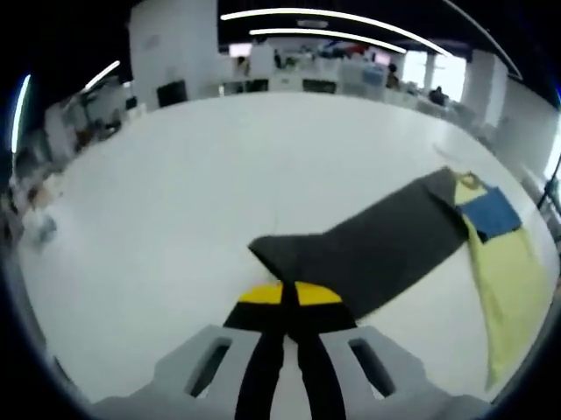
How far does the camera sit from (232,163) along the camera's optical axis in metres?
0.303

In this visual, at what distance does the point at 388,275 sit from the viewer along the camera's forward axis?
151 millimetres

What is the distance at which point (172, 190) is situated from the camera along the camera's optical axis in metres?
0.253

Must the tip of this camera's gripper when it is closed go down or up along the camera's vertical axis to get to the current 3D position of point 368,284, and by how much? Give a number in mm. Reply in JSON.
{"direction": "down", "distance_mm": 22}

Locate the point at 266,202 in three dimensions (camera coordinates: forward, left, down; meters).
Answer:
(0.233, 0.026, -0.003)

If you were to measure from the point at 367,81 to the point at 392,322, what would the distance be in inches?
77.86

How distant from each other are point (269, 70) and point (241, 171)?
2155 mm

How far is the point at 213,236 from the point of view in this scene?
0.632ft

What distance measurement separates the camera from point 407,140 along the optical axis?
16.55 inches

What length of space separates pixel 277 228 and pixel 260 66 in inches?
89.37

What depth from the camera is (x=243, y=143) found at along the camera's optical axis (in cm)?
36.2

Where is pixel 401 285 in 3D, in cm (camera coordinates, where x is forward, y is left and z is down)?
(14.4, -11.1, 7.9)

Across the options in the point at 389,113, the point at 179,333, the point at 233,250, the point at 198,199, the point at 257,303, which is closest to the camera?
the point at 257,303

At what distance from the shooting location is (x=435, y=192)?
0.249 meters

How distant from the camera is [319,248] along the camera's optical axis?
0.577ft

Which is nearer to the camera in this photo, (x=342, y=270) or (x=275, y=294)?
(x=275, y=294)

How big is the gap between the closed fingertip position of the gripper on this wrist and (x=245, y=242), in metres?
0.077

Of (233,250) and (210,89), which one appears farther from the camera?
(210,89)

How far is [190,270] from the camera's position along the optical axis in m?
0.161

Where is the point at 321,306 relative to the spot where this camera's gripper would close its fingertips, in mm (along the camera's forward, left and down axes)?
(-45, -19, -1)

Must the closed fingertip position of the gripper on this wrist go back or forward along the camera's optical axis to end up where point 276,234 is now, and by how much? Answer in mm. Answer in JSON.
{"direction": "forward", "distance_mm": 74}

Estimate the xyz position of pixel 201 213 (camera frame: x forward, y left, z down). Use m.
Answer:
(0.218, 0.108, 0.012)

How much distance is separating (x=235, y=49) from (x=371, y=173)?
5096 millimetres

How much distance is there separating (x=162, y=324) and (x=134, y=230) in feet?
0.472

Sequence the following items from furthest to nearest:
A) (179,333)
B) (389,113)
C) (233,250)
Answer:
(389,113) > (233,250) > (179,333)

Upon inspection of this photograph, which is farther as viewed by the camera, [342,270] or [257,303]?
[342,270]

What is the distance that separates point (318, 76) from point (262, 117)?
6.086 ft
